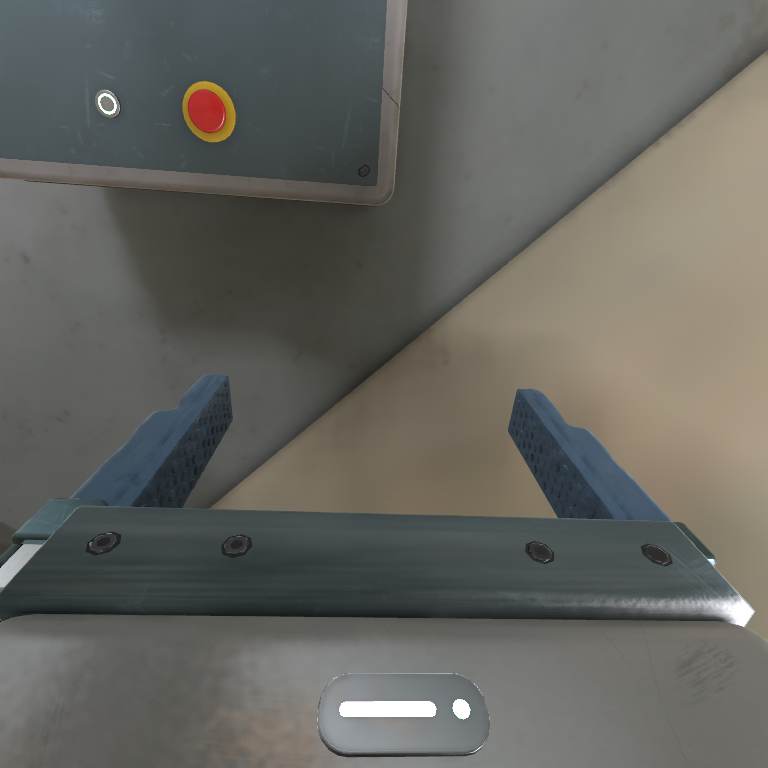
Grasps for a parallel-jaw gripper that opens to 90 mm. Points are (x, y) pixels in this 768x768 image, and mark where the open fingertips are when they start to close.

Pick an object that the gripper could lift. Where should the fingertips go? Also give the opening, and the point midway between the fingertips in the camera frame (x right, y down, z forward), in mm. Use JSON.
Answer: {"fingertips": [[203, 144], [217, 79]], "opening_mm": 56, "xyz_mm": [-160, -249, 379]}

